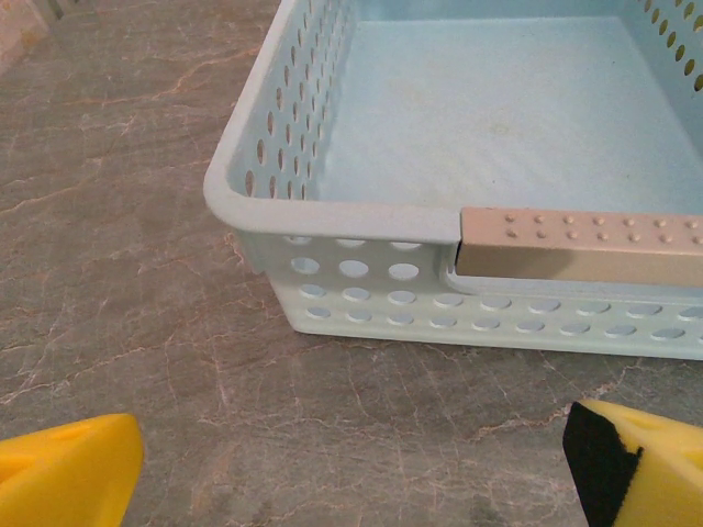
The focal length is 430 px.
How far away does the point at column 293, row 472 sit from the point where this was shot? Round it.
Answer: Seen from the camera, the point at column 293, row 472 lies at a depth of 15 cm.
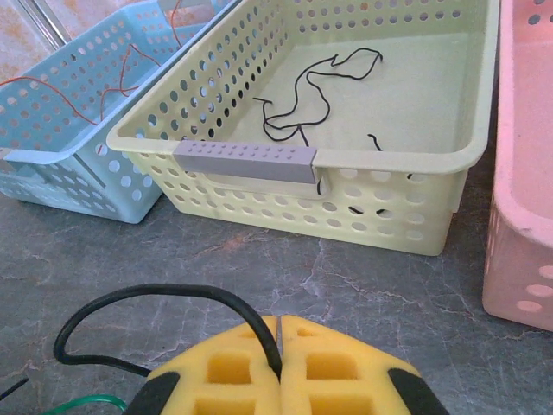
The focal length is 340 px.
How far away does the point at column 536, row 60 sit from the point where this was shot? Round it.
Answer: Seen from the camera, the point at column 536, row 60 lies at a depth of 27 cm.
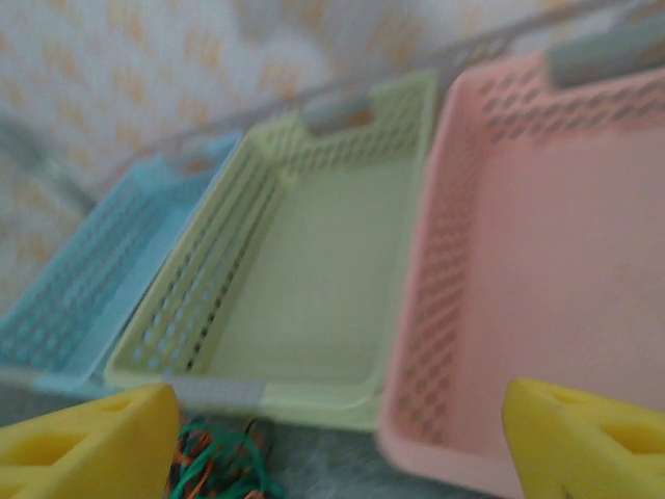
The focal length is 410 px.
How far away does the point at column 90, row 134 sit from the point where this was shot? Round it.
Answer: Seen from the camera, the point at column 90, row 134 lies at a depth of 63 cm.
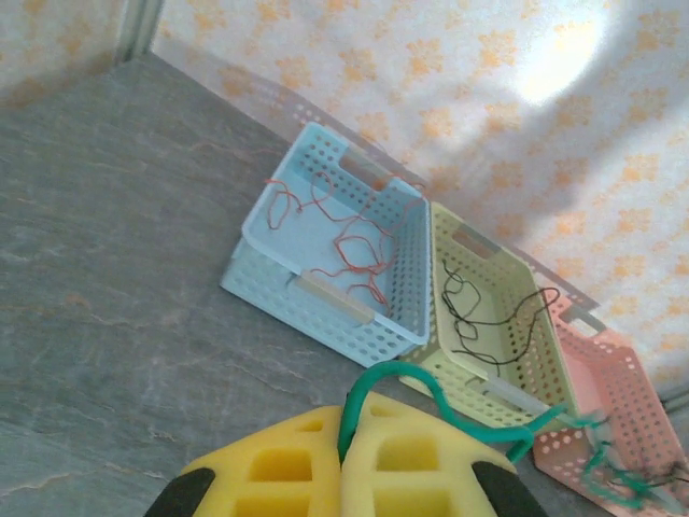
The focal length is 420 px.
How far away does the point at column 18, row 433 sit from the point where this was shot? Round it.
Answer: Seen from the camera, the point at column 18, row 433 lies at a depth of 27 cm.
